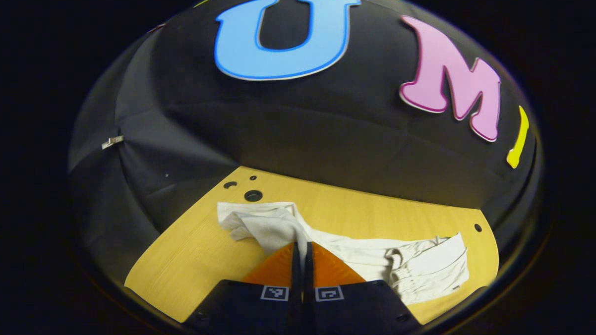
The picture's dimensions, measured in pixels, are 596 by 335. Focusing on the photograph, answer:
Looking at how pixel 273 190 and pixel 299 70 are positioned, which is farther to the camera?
pixel 273 190

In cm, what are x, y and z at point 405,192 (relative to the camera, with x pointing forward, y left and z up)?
(40.3, -33.2, -8.3)

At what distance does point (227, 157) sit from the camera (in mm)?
519

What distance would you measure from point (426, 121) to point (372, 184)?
0.830ft

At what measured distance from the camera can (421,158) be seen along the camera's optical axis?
0.307 m

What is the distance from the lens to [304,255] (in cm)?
11.3

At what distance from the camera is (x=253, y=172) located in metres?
0.549

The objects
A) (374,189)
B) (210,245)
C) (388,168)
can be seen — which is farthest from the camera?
(374,189)

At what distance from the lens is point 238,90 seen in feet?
1.049

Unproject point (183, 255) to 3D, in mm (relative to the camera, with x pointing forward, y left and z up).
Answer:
(219, 248, -206)

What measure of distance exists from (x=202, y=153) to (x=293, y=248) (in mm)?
525

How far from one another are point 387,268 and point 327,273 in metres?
0.258

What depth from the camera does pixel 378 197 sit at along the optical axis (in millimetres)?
449

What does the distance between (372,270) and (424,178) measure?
312 millimetres

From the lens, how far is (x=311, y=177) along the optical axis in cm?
47.7

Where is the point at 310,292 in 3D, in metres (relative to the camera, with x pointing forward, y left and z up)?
(0.061, -0.006, -0.077)

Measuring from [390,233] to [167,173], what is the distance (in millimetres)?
804

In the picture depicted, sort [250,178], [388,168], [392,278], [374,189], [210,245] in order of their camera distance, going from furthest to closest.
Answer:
[250,178], [374,189], [388,168], [210,245], [392,278]

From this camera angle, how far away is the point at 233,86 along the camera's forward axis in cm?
31.3

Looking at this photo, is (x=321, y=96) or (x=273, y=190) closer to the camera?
(x=321, y=96)

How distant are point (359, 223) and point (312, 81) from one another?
38.6 centimetres

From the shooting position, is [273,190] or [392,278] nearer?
[392,278]

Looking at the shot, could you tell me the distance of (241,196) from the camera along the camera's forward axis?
433mm
